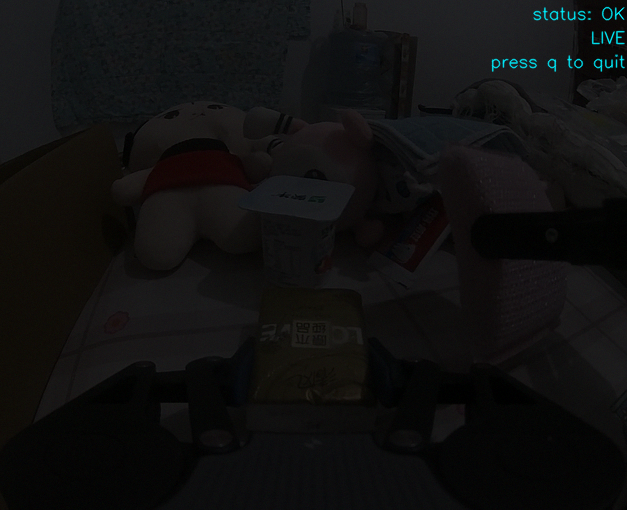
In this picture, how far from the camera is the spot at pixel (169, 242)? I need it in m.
From the lens, the spot at pixel (169, 242) is about 0.232 m away.
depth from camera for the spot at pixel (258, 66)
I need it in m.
The camera is separated from the spot at pixel (258, 66) by 1.453 m.
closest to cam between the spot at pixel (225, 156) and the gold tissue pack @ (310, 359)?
Of the spot at pixel (225, 156) and the gold tissue pack @ (310, 359), the shallower in depth is the gold tissue pack @ (310, 359).
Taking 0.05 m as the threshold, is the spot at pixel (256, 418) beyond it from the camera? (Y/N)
Y
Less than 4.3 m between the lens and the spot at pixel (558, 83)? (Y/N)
Y
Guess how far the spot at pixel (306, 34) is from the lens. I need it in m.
The camera sees the spot at pixel (306, 34) at a depth of 1.425 m.
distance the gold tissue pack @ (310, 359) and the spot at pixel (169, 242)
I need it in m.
The 3D distance between the gold tissue pack @ (310, 359) and the spot at pixel (169, 242) comes to 0.159 m.
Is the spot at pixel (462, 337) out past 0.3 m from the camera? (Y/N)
N
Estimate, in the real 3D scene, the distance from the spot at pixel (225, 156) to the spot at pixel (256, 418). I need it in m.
Taking depth into account, the spot at pixel (225, 156) and the spot at pixel (256, 418) are 0.215 m apart.
